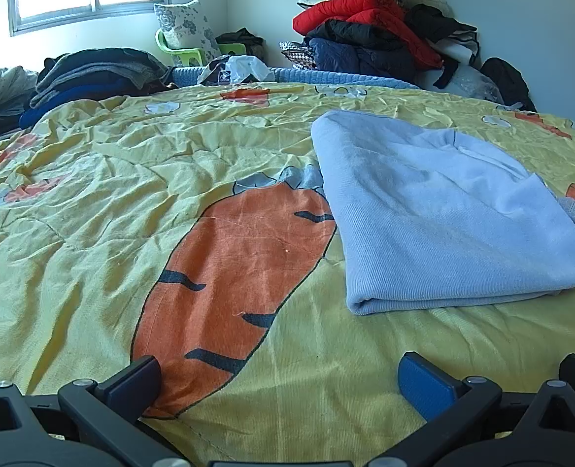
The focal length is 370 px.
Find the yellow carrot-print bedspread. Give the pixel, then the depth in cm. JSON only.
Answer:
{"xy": [86, 239], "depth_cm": 22.8}

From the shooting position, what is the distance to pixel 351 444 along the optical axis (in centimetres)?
11.8

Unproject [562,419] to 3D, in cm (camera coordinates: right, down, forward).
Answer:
(6.9, 4.4, 6.4)

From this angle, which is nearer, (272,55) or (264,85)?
(264,85)

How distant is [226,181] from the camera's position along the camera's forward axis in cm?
30.7

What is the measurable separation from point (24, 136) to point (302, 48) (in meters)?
1.42

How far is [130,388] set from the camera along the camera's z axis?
0.11 meters

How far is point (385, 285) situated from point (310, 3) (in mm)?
2108

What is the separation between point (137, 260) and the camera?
0.21 metres

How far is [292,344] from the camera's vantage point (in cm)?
15.9

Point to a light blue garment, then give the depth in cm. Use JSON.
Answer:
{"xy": [442, 219], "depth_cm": 20.8}

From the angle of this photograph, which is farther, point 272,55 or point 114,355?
point 272,55

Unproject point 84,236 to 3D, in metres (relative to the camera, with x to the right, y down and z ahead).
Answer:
(-0.143, -0.001, 0.232)

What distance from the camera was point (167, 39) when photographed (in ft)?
6.31

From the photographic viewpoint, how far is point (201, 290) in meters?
0.19

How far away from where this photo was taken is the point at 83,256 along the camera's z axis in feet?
0.69

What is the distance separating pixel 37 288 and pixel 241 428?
15.0 cm

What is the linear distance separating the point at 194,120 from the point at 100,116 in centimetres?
17.5
